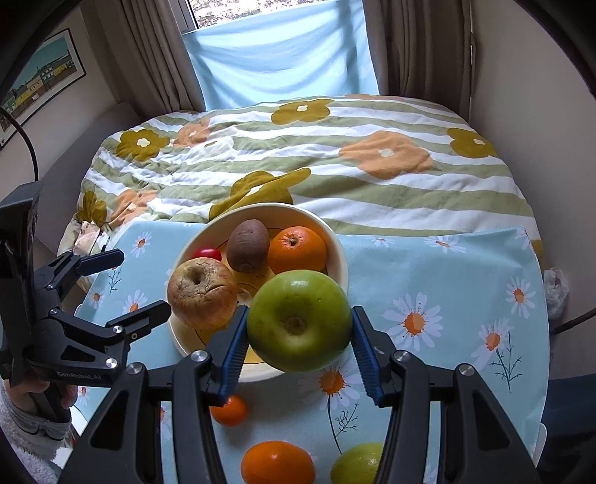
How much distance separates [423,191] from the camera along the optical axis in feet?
1.677

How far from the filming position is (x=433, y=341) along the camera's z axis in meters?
0.180

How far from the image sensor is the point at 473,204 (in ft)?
1.438

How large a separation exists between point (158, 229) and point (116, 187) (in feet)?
2.599

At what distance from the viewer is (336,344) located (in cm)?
9.1

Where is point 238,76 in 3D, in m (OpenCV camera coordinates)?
(-0.378, -1.117, 1.080)

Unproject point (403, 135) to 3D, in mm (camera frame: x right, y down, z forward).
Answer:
(362, -410, 650)

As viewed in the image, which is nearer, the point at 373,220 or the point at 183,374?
the point at 183,374

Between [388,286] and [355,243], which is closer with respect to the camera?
[388,286]

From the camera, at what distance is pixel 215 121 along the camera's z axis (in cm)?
93.5

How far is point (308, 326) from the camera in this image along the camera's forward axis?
3.59 inches

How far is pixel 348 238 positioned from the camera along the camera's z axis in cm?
26.9

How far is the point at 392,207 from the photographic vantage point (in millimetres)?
511

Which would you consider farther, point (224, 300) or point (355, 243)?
point (355, 243)

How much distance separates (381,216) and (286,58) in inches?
46.57

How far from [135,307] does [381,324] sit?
32.6 centimetres

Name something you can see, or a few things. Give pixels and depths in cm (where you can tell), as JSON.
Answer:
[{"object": "blue daisy cloth", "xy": [447, 283], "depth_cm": 20.8}, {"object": "striped flowered quilt", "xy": [298, 156], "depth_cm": 67.5}, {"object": "small mandarin", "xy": [229, 410], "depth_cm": 15.5}, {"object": "wrinkled brown apple", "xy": [202, 291], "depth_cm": 18.3}, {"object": "green apple", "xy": [299, 320], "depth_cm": 9.3}, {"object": "small green fruit", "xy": [356, 464]}]
